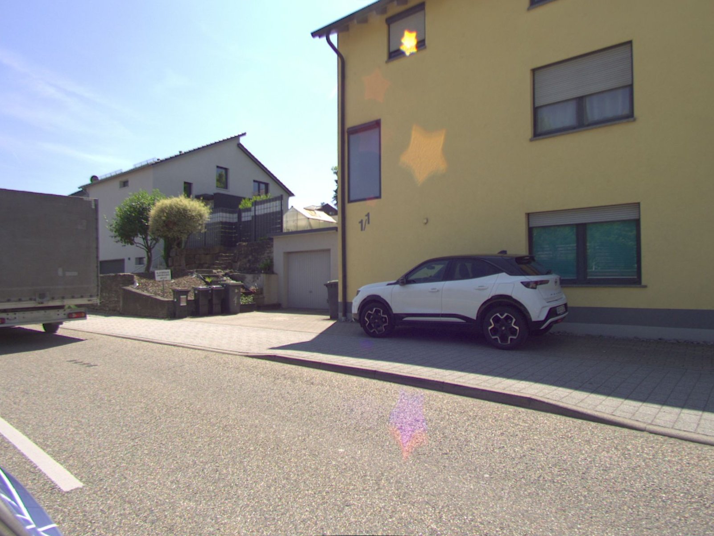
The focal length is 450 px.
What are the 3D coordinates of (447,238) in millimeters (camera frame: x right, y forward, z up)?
(2069, 10079, 650)

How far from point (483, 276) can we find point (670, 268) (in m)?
3.23

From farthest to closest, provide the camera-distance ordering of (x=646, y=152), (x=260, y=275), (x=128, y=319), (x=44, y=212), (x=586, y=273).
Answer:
(x=260, y=275) → (x=128, y=319) → (x=44, y=212) → (x=586, y=273) → (x=646, y=152)

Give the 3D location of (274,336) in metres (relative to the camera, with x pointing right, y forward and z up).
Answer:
(-1.76, 9.54, -1.43)

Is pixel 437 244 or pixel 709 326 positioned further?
pixel 437 244

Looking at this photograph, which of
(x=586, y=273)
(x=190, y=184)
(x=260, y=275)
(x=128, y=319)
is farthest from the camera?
(x=190, y=184)

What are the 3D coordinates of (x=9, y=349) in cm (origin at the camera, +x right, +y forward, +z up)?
(-729, 946, -165)

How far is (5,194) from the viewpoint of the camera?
8.75 metres

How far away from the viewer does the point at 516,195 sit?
359 inches

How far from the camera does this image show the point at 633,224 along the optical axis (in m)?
8.05

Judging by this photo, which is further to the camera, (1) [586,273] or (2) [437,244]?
(2) [437,244]

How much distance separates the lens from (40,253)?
920cm

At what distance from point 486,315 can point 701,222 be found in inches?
150

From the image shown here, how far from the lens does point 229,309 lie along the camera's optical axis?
14996 mm

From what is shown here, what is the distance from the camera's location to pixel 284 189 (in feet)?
112

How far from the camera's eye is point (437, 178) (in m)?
10.3

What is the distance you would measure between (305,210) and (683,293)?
16.6 meters

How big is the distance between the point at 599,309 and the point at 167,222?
15666mm

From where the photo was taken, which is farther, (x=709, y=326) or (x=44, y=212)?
(x=44, y=212)

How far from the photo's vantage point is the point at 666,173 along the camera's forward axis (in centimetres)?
755

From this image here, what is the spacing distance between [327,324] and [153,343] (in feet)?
13.3

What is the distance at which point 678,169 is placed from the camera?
745 centimetres

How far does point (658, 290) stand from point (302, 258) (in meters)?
11.9
